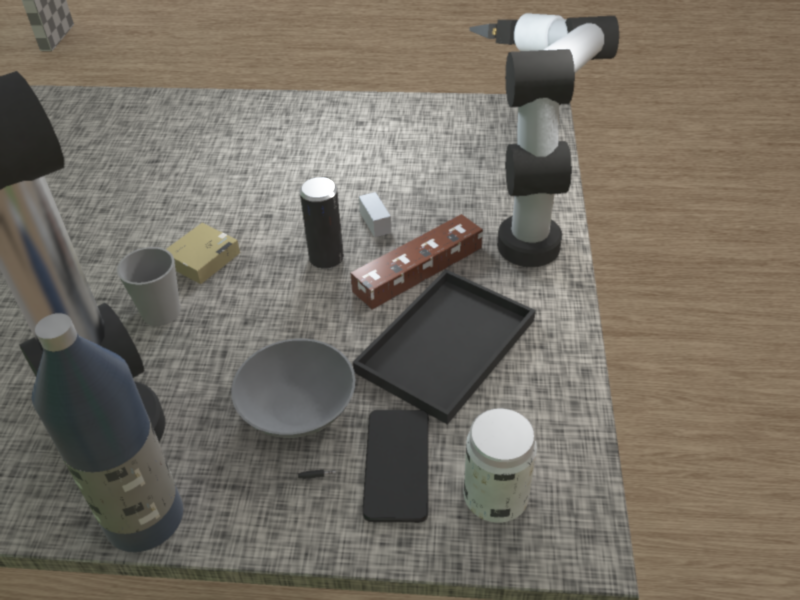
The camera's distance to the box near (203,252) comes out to 118.2 cm.
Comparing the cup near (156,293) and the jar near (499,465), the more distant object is the cup.
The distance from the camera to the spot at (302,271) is 118.8 cm.
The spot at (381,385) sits 101.9 cm from the camera.
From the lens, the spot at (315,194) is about 110.0 cm away.
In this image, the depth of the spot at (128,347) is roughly 86.7 cm.
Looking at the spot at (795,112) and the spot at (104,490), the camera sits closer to the spot at (104,490).
